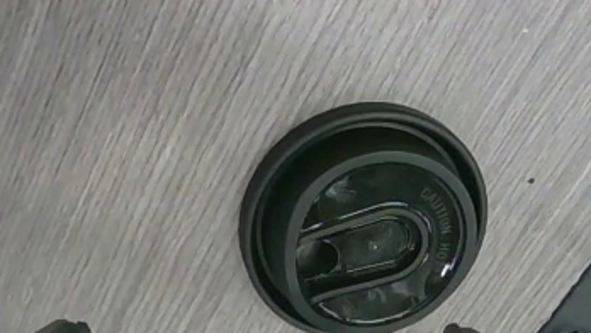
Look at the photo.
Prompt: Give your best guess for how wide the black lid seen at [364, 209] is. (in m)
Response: 0.085 m.

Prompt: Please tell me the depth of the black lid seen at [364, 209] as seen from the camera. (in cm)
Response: 22.3 cm.

